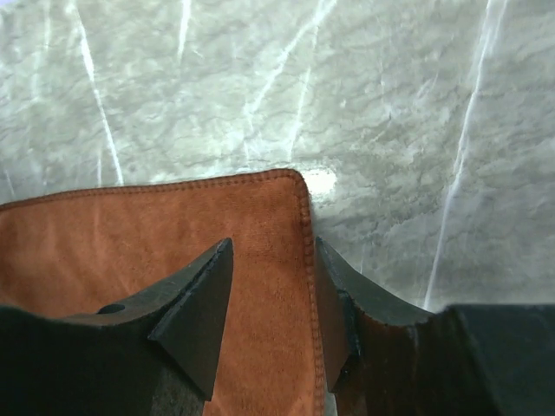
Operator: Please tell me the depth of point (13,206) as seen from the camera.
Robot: 24.2 cm
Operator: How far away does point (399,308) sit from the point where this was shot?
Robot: 7.7 cm
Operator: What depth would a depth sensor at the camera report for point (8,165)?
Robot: 24.1 cm
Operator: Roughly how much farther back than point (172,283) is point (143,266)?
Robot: 11.4 cm
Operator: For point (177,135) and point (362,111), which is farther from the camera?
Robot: point (177,135)
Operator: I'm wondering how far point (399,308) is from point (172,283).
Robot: 6.0 cm
